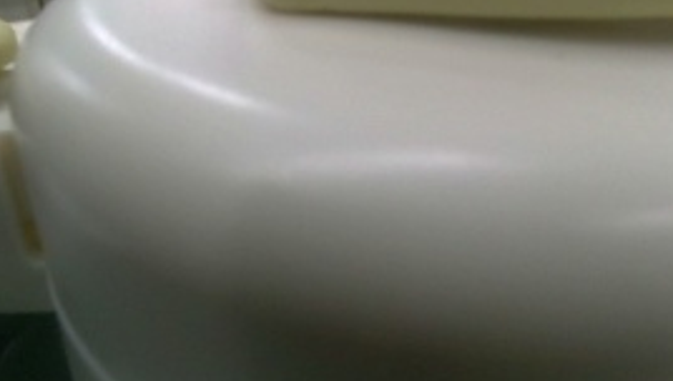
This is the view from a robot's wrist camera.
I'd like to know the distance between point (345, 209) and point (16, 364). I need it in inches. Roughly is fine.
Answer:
Around 2 inches.
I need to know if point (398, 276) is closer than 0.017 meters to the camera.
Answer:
No.
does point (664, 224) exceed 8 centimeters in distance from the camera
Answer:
No.
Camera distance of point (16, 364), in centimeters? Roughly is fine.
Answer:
Around 6 centimeters.
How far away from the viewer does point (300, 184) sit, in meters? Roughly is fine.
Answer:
Around 0.04 meters.
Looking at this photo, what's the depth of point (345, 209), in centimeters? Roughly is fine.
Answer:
Around 4 centimeters.
